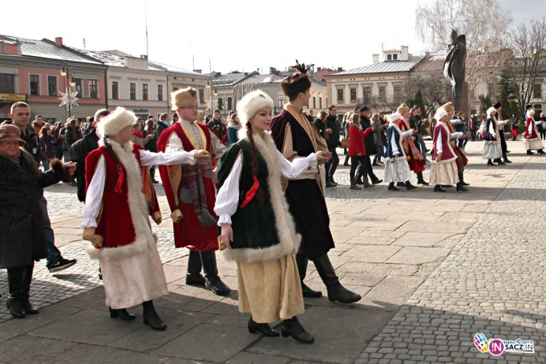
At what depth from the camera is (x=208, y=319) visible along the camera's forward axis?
516 centimetres

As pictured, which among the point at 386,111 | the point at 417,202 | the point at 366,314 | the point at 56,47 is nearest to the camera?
the point at 366,314

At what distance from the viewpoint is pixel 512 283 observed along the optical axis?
566 centimetres

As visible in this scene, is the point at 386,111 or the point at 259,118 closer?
the point at 259,118

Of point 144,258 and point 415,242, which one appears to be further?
point 415,242

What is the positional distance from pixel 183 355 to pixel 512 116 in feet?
131

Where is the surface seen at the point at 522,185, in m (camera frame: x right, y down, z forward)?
(5.25, 0.08, 13.20)

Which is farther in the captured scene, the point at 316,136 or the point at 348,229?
the point at 348,229

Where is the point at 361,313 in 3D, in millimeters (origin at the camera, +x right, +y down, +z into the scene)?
(711, 1061, 5059)

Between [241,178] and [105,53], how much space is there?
2435 inches

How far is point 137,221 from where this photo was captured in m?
5.16

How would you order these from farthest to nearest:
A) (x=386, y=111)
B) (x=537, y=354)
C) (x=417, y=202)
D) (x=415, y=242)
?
(x=386, y=111), (x=417, y=202), (x=415, y=242), (x=537, y=354)

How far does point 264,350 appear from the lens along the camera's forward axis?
4398 millimetres

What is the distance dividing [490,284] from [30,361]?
3.89m

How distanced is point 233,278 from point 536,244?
141 inches

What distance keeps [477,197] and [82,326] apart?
8508mm

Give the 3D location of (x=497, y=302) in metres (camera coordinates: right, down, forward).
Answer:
(1.82, 0.98, 5.10)

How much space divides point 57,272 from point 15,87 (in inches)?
1803

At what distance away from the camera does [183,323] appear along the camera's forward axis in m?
5.10

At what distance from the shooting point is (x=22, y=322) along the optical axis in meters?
5.33

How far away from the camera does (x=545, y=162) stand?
18.4 metres

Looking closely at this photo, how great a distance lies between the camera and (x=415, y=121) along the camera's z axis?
1845cm

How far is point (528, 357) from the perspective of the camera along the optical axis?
3.94 metres
